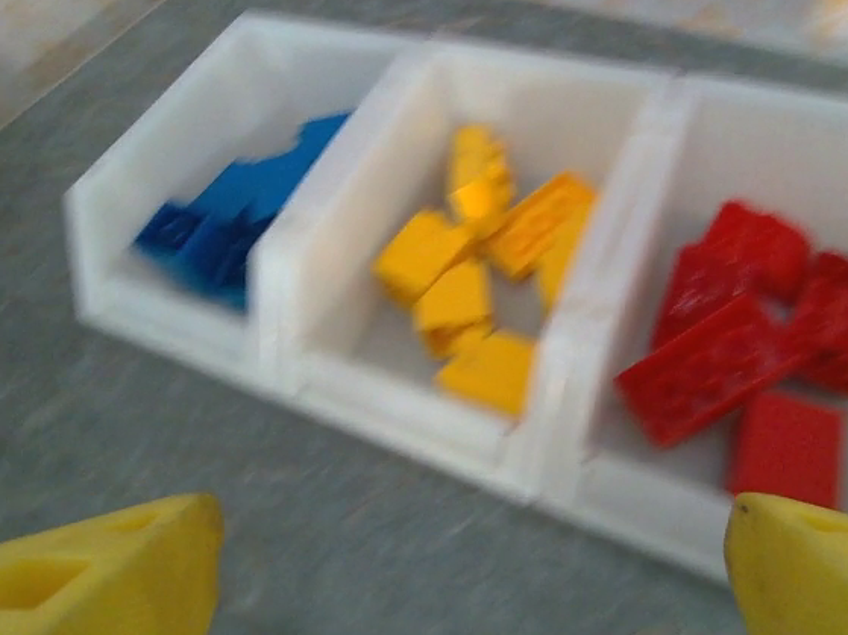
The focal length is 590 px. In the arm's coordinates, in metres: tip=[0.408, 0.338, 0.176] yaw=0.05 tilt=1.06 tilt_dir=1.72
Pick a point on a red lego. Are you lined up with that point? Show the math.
Red lego: at (789, 444)
Spot straight below the gripper: (541, 623)
Offset right in the picture ≈ 0.093 m
Offset up in the picture ≈ 0.051 m
Picture right, in the arm's axes = (cos(yaw), sin(yaw)) = (cos(0.05), sin(0.05)) = (0.999, 0.050)
Picture up, in the arm's axes = (-sin(yaw), cos(yaw)) = (-0.050, 0.999)
Move = offset right * picture right + offset up * picture up = 0.093 * (0.999, 0.050) + 0.051 * (-0.050, 0.999) = (0.090, 0.056) m
New position = tip + move = (0.408, 0.338) + (0.090, 0.056) = (0.498, 0.394) m
Length of the move = sqrt(0.090^2 + 0.056^2) = 0.106 m
Lined up (within 0.02 m)? 0.106 >= 0.02, so no
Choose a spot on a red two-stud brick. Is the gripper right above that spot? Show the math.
Red two-stud brick: at (731, 356)
Spot straight below the gripper: (541, 623)
Offset right in the picture ≈ 0.082 m
Offset up in the picture ≈ 0.088 m
Picture right, in the arm's axes = (cos(yaw), sin(yaw)) = (cos(0.05), sin(0.05)) = (0.999, 0.050)
Picture up, in the arm's axes = (-sin(yaw), cos(yaw)) = (-0.050, 0.999)
Move = offset right * picture right + offset up * picture up = 0.082 * (0.999, 0.050) + 0.088 * (-0.050, 0.999) = (0.078, 0.092) m
New position = tip + move = (0.408, 0.338) + (0.078, 0.092) = (0.486, 0.430) m
Length of the move = sqrt(0.078^2 + 0.092^2) = 0.121 m
Lined up (within 0.02 m)? 0.121 >= 0.02, so no
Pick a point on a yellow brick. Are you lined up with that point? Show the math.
Yellow brick: at (533, 222)
Spot straight below the gripper: (541, 623)
Offset right in the picture ≈ 0.008 m
Offset up in the picture ≈ 0.179 m
Picture right, in the arm's axes = (cos(yaw), sin(yaw)) = (cos(0.05), sin(0.05)) = (0.999, 0.050)
Picture up, in the arm's axes = (-sin(yaw), cos(yaw)) = (-0.050, 0.999)
Move = offset right * picture right + offset up * picture up = 0.008 * (0.999, 0.050) + 0.179 * (-0.050, 0.999) = (-0.001, 0.179) m
New position = tip + move = (0.408, 0.338) + (-0.001, 0.179) = (0.407, 0.517) m
Length of the move = sqrt((-0.001)^2 + 0.179^2) = 0.179 m
Lined up (within 0.02 m)? 0.179 >= 0.02, so no
